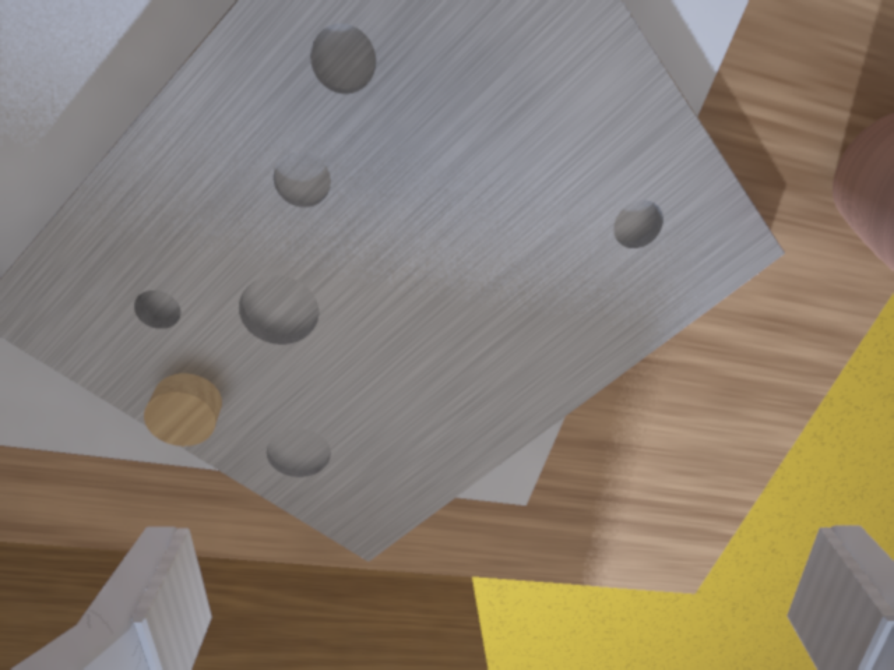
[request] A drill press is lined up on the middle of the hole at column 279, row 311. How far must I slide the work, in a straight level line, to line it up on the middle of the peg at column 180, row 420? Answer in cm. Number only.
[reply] 5.1
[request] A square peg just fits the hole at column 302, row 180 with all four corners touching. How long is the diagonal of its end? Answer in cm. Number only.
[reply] 1.8
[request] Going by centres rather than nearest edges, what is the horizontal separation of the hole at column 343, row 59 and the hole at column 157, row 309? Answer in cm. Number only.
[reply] 10.3
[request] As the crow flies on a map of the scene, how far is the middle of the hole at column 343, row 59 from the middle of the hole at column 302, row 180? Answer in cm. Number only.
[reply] 3.8
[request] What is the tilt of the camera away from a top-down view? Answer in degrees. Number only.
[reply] 31
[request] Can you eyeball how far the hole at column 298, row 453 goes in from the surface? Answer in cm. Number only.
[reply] 0.4
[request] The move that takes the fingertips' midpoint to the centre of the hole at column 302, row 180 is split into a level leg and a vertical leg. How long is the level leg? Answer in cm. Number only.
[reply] 5.4
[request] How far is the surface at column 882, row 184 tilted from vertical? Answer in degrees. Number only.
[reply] 10
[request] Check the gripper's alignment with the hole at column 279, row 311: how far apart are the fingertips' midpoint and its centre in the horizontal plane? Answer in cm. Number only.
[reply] 5.5
